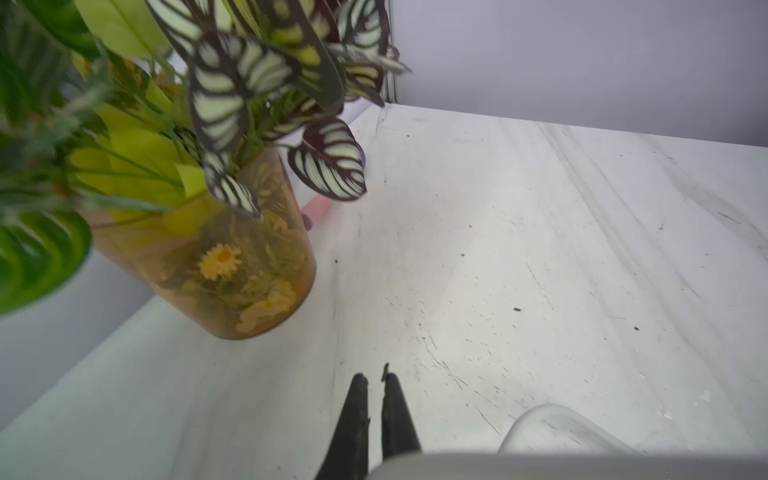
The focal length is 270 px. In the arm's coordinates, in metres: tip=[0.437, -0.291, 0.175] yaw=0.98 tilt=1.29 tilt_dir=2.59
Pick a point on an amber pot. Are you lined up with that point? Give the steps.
Amber pot: pixel (232, 265)
Spot straight below the gripper: (407, 468)
Offset right in the image ≈ -0.124 m
Offset up in the image ≈ 0.107 m
Image right, in the arm's axes = (cos(yaw), sin(yaw)) = (cos(0.98), sin(0.98)) = (0.557, 0.830)
Image up, in the arm's axes = (-sin(yaw), cos(yaw)) = (-0.830, 0.557)
Move = offset right · image right + offset up · image up = -0.124 · (0.557, 0.830) + 0.107 · (-0.830, 0.557) = (-0.158, -0.043) m
Target = tip + move = (0.437, -0.291) + (-0.158, -0.043) = (0.279, -0.334) m
Distance to move = √((-0.158)² + (-0.043)²) = 0.164 m
Lined up (within 0.02 m)? 0.164 ≥ 0.02, so no
